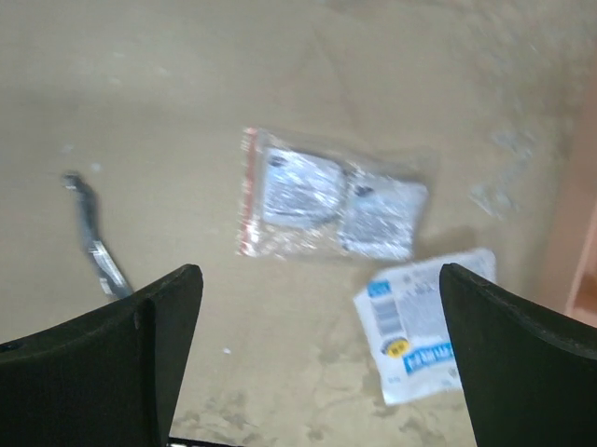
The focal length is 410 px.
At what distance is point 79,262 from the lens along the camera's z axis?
0.308 meters

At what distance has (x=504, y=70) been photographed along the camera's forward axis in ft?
0.790

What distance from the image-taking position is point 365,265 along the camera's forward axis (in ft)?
0.941

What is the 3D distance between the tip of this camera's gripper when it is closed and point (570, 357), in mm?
91

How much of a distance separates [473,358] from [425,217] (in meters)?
0.169

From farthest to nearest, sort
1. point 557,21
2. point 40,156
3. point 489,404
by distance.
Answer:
point 40,156 > point 557,21 > point 489,404

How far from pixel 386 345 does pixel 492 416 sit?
0.190m

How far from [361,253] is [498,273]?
3.96 inches

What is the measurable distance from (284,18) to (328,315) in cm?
20.3

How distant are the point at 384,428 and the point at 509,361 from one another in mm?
279

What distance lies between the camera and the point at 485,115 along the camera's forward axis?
0.819 feet

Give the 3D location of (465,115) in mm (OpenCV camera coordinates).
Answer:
(106, -68, 251)

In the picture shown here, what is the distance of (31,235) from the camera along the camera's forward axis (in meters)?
0.305

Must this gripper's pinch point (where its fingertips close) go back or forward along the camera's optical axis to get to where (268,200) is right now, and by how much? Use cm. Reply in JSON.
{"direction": "forward", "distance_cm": 12.6}

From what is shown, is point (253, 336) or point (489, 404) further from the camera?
point (253, 336)

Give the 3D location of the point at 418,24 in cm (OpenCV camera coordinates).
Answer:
(7.2, -11.9, 23.8)

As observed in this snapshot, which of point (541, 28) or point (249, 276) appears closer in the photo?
point (541, 28)

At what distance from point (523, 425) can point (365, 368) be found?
0.241 m

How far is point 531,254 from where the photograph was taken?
0.274 m

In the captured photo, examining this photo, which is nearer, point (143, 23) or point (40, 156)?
point (143, 23)

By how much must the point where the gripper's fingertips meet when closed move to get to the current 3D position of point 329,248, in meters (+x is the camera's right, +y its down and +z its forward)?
(0.014, 0.000, 0.135)

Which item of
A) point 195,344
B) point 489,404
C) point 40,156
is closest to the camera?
point 489,404

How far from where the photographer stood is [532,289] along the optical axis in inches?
11.07

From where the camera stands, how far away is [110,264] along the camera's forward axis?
0.306 metres

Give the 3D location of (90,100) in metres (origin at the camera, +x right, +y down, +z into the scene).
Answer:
(-0.135, -0.080, 0.271)

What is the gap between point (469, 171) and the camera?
0.856 feet

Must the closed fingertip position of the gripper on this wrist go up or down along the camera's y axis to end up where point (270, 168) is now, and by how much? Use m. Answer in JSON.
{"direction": "up", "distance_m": 0.054}
